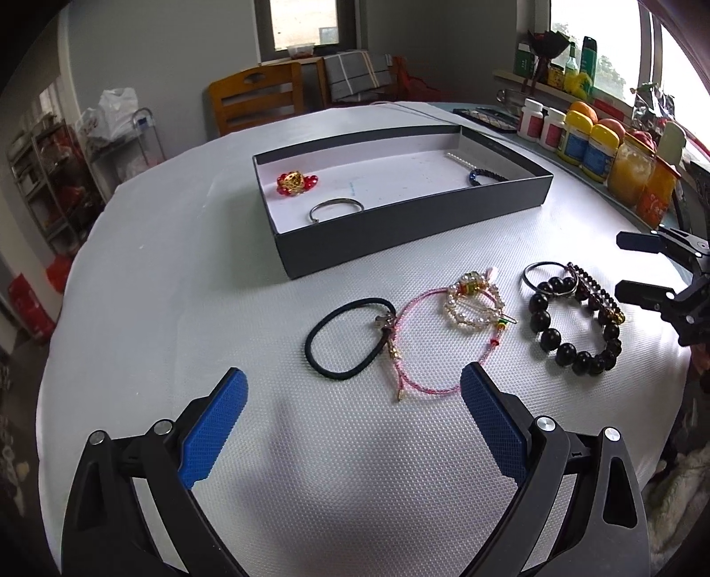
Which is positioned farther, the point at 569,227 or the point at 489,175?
the point at 489,175

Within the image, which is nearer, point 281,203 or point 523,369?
point 523,369

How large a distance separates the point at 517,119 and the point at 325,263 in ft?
2.364

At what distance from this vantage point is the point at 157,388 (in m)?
0.138

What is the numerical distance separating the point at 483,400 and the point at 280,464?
0.099m

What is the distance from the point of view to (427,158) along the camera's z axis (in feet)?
1.049

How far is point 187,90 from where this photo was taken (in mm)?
777

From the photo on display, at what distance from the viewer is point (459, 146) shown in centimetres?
34.6

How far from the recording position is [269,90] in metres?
0.925

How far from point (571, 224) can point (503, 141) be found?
26.9cm

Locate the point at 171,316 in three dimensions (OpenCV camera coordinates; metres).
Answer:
(-0.141, 0.018, 0.175)

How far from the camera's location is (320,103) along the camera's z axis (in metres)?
1.018

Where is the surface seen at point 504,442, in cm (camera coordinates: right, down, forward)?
(4.7, 4.7, 6.7)

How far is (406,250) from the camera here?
0.677ft

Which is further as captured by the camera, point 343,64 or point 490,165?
point 343,64

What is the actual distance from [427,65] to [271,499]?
1541mm

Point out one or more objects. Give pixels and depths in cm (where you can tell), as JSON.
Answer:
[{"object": "wooden chair", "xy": [258, 102], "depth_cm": 93.2}, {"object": "pink cord bracelet", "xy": [426, 351]}, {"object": "silver bangle", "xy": [336, 207]}, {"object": "white textured cloth", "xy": [178, 311], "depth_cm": 17.8}, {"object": "metal ring", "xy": [548, 278]}, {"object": "pearl hair clip", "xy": [475, 302], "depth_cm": 16.9}]

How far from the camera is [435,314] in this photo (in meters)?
0.168
